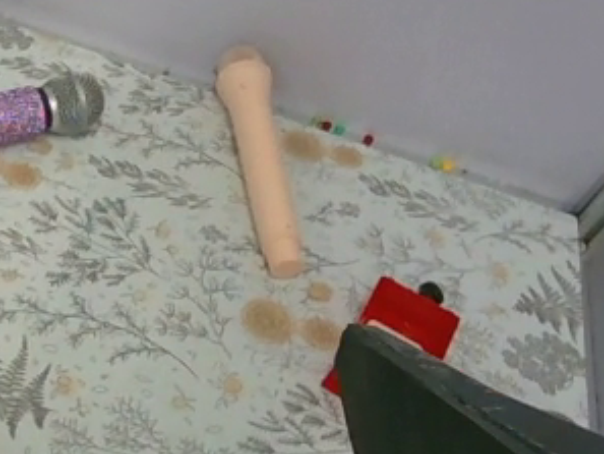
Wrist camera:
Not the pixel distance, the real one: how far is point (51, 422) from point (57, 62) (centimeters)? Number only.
36.3

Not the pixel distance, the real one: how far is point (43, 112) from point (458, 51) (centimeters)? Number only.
35.1

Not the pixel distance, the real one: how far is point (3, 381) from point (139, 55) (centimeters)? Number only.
37.2

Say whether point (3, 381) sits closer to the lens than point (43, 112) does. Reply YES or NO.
YES

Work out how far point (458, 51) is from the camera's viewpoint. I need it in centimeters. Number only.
78.8

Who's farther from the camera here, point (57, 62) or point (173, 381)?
point (57, 62)

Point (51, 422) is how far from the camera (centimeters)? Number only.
54.5

